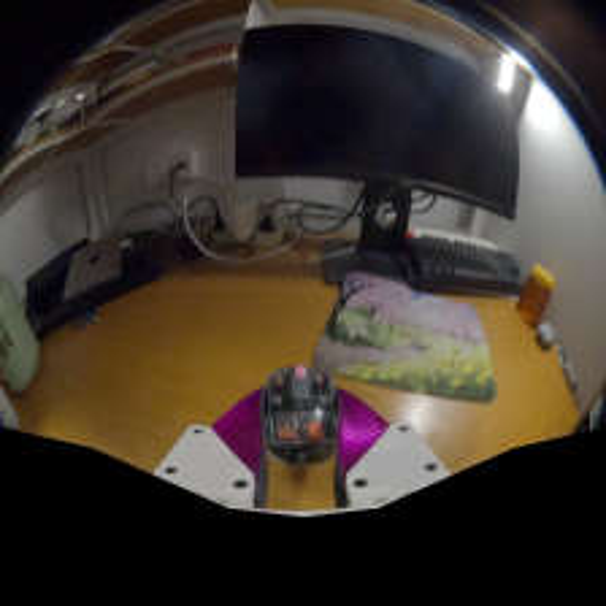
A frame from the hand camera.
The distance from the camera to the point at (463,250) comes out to 42.8 cm.
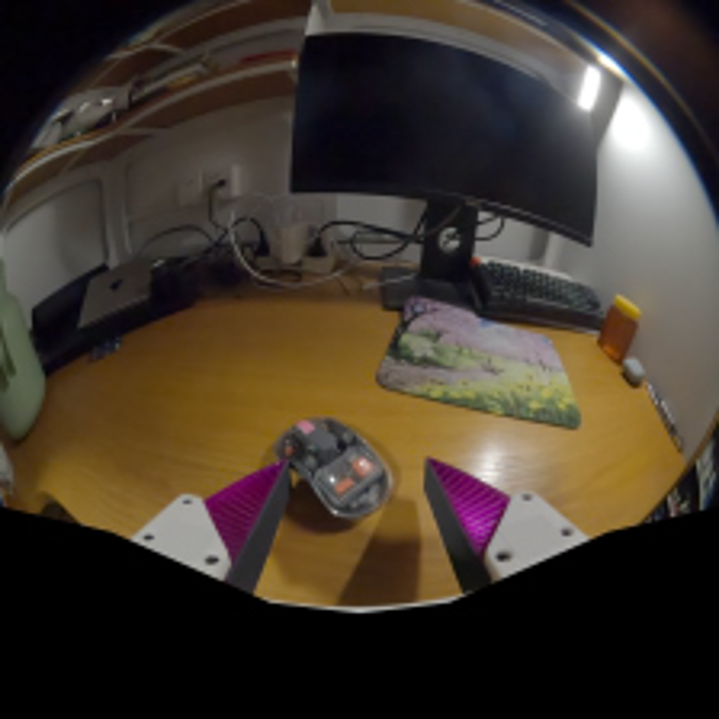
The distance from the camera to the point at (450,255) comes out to 50.3 cm.
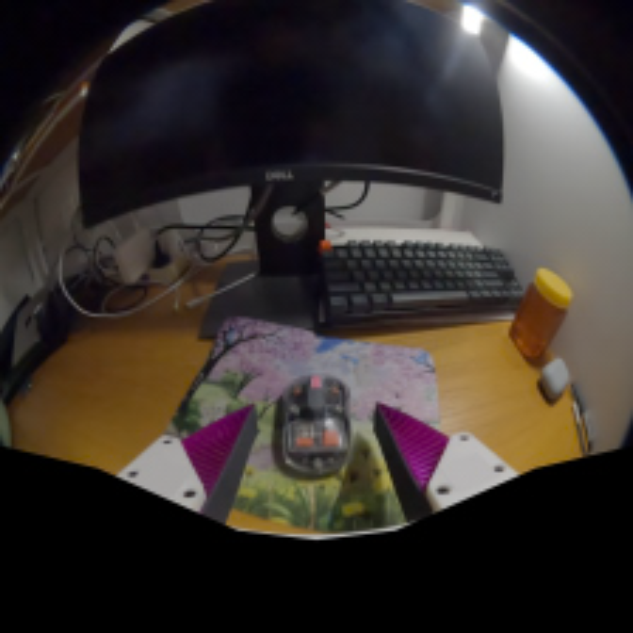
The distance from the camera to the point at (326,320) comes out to 29.4 cm.
